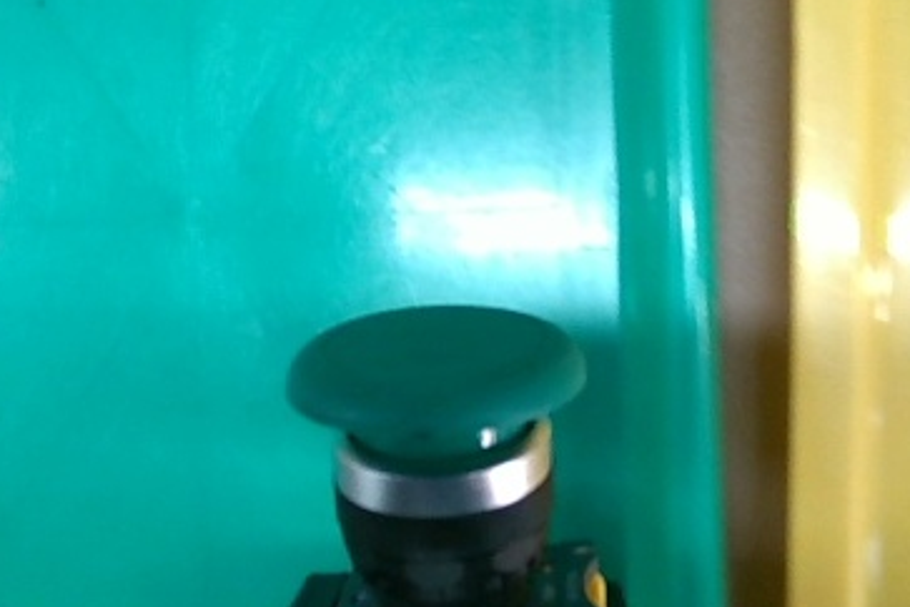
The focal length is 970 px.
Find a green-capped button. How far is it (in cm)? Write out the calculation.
Location: (429, 382)
Edges: (298, 405), (582, 358)
Size in the image = √((582 − 298)² + (405 − 358)²) = 288 px
True size ≈ 3.7 cm
Distance from the camera = focal length × true size ÷ size in the image = 970 × 3.7 ÷ 288 = 12.5 cm
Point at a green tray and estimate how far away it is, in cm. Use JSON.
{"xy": [184, 23], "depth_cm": 24.3}
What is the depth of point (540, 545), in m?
0.13
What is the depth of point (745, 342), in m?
0.22
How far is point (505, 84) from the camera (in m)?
0.23
